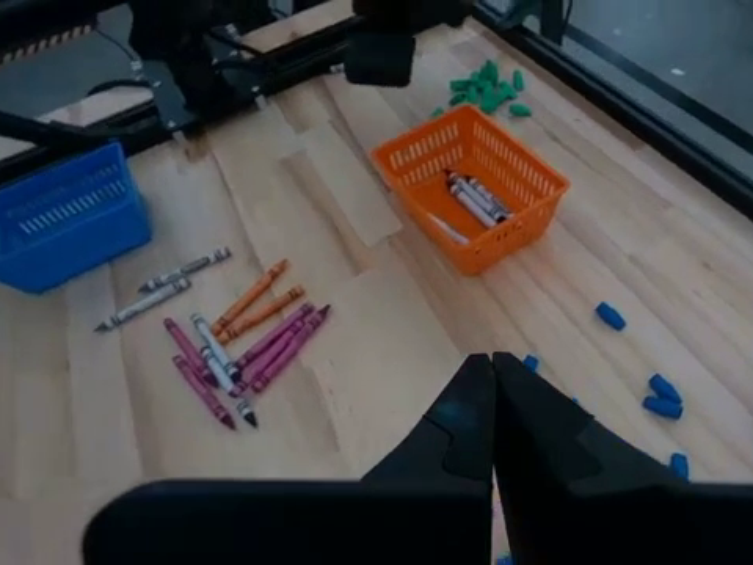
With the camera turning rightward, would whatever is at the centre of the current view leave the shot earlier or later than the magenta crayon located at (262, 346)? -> Later.
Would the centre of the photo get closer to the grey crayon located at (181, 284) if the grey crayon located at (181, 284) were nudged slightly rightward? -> Yes.
